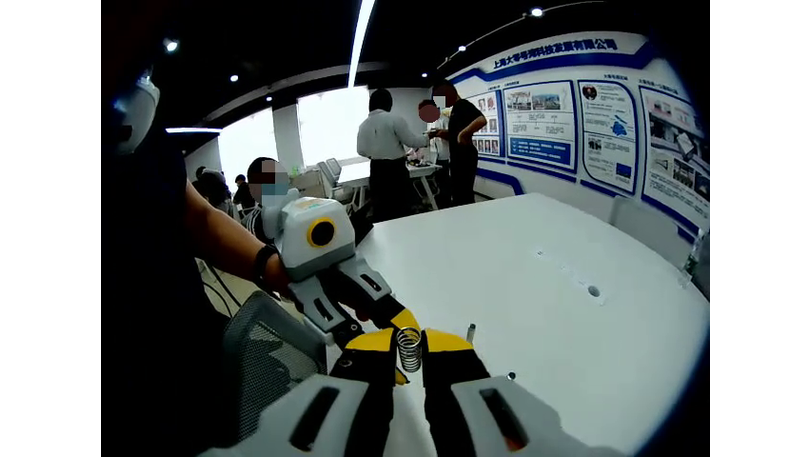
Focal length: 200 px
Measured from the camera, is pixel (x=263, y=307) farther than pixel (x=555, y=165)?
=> no
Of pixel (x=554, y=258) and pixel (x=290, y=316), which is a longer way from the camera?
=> pixel (x=554, y=258)
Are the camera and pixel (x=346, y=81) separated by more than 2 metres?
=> yes
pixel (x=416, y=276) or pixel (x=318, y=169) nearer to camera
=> pixel (x=416, y=276)
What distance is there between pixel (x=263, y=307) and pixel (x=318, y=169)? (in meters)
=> 4.432
